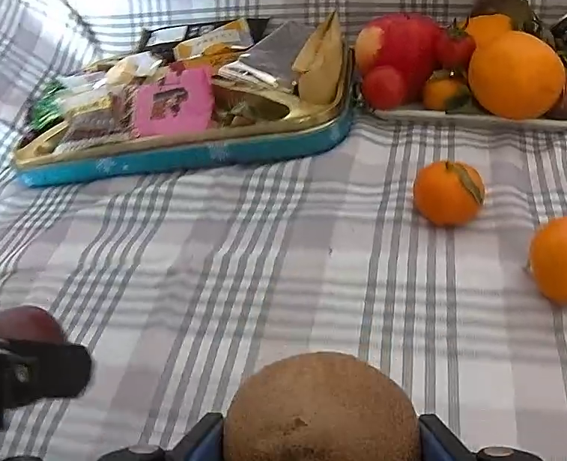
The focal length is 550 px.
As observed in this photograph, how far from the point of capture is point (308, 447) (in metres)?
0.108

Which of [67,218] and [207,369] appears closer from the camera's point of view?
[207,369]

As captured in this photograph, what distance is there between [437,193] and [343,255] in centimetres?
6.7

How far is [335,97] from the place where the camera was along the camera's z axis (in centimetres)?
43.7

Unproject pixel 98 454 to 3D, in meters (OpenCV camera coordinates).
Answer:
(-0.091, 0.105, 0.243)

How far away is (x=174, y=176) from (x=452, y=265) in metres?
0.230

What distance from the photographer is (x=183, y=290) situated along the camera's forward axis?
32.4 centimetres

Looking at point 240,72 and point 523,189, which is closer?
point 523,189

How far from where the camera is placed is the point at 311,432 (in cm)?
10.9

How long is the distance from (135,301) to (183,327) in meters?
0.043

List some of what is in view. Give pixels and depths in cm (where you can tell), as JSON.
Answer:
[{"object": "checked cloth", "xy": [162, 277], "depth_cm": 33.8}, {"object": "white fruit plate", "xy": [476, 116], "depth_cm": 40.7}, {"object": "plum", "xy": [27, 322]}, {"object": "brown kiwi", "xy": [323, 446], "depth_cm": 10.8}]

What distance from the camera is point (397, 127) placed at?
1.426ft

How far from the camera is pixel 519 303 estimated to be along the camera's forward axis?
27.2cm

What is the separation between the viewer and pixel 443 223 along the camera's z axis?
326mm

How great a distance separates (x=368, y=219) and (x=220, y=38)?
28.6 cm

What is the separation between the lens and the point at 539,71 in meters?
0.361

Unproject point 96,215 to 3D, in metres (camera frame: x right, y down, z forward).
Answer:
(-0.139, -0.013, 0.399)

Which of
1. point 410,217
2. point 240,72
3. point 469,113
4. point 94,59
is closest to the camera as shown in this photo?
point 410,217
